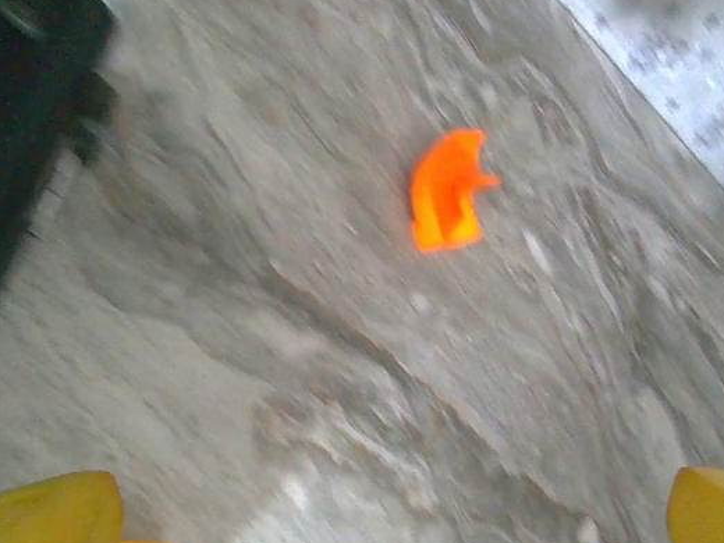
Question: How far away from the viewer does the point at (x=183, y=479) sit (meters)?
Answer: Approximately 0.20m.

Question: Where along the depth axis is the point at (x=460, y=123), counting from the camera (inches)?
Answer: The point at (x=460, y=123) sits about 14in away.

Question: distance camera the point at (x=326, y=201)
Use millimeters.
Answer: The camera is 276mm from the point at (x=326, y=201).

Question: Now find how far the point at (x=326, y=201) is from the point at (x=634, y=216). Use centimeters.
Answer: The distance is about 30cm.

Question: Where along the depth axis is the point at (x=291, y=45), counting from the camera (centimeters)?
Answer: 29cm or so.

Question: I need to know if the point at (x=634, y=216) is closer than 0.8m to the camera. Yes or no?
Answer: Yes.

